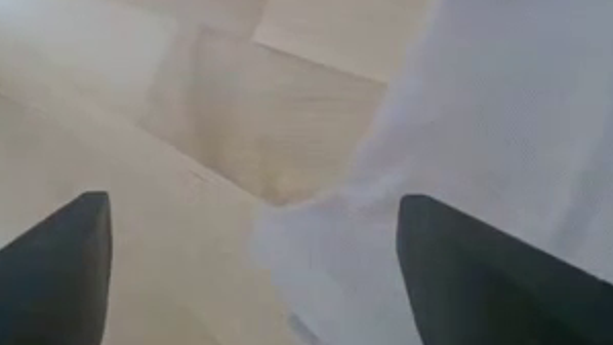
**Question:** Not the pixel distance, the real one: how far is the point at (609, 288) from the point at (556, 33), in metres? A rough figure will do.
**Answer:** Approximately 0.09 m

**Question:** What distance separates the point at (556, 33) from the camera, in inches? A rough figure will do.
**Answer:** Approximately 6 in

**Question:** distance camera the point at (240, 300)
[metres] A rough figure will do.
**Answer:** Approximately 0.21 m

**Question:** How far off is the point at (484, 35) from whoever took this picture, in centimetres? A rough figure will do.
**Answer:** Approximately 17 cm

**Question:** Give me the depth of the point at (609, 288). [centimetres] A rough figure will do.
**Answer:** Approximately 8 cm

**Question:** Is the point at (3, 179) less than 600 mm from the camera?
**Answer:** Yep

